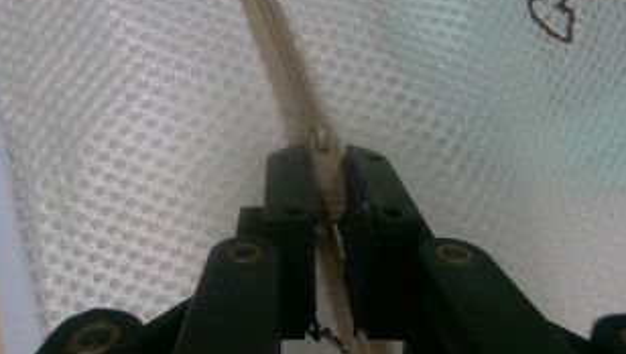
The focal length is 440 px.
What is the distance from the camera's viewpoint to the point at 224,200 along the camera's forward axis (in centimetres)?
11.9

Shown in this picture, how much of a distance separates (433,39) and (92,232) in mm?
121

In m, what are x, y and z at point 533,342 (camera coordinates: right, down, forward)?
(0.026, 0.019, 0.054)

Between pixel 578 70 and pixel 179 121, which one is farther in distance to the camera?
pixel 578 70

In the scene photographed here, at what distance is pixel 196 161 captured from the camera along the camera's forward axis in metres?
0.119

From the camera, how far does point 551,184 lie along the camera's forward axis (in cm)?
15.1

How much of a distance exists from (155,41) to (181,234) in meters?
0.061

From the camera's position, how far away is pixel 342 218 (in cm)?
9.8

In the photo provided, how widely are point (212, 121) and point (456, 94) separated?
0.253 feet

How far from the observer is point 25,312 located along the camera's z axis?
0.123m

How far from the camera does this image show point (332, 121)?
12.2cm

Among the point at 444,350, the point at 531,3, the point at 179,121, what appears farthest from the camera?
the point at 531,3

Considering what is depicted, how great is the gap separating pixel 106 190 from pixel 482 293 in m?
0.106

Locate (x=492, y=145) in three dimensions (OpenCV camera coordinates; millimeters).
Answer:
(57, -10, 146)

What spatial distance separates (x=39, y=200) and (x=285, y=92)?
79mm

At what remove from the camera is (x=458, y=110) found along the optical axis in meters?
0.143

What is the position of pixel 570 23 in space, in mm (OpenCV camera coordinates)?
(83, -50, 148)

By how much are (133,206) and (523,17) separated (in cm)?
13.6

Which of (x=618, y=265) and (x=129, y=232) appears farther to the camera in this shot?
(x=618, y=265)

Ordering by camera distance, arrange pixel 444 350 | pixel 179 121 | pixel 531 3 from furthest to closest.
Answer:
1. pixel 531 3
2. pixel 179 121
3. pixel 444 350

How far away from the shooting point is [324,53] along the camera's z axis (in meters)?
0.129

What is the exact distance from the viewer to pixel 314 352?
98mm
